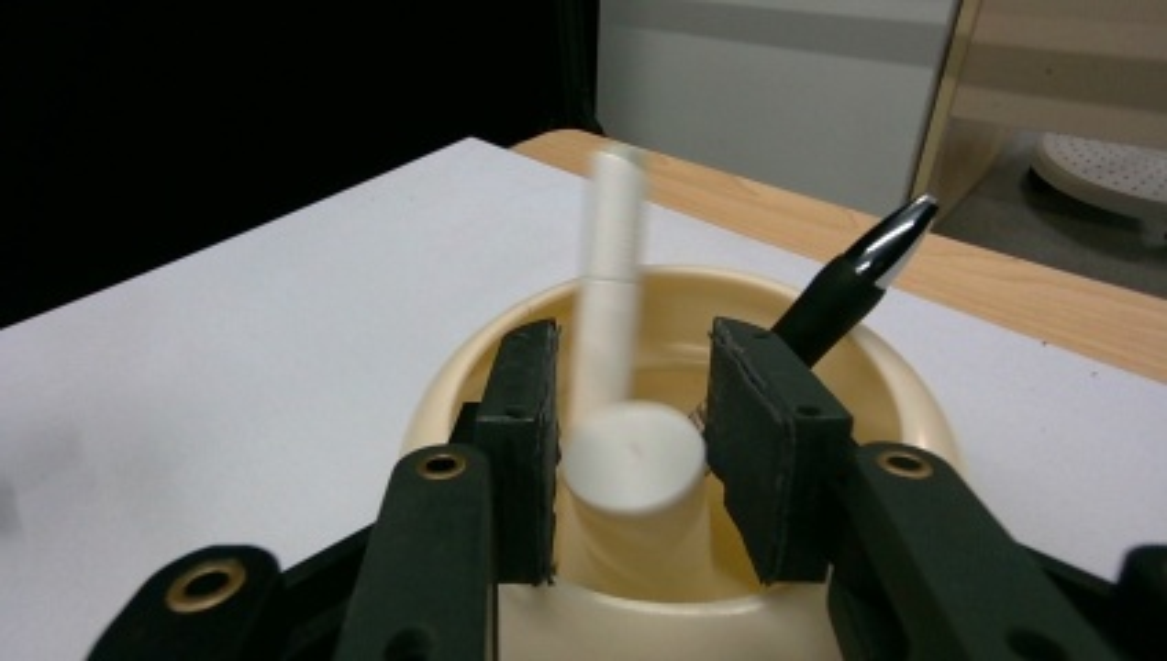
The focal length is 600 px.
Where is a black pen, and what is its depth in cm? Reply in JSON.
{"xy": [857, 285], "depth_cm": 10.5}
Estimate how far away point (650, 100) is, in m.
1.570
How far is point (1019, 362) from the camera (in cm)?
23.7
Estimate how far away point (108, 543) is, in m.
0.212
